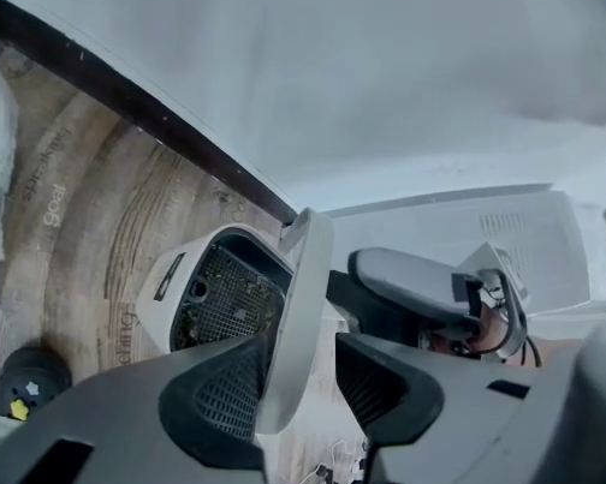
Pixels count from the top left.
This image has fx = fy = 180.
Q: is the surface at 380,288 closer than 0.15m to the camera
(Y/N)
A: Y.
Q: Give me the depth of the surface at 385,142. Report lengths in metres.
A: The camera is separated from the surface at 385,142 by 0.269m.
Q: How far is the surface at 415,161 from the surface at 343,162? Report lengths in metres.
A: The straight-line distance between the surface at 415,161 and the surface at 343,162 is 0.137m.
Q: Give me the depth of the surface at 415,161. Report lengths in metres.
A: From the viewpoint of this photo, the surface at 415,161 is 0.296m away.
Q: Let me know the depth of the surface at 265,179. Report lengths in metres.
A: The surface at 265,179 appears at a camera distance of 0.373m.
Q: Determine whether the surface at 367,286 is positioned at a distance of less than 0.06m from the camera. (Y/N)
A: N.
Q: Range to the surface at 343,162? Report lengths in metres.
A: Relative to the camera, the surface at 343,162 sits at a depth of 0.325m.
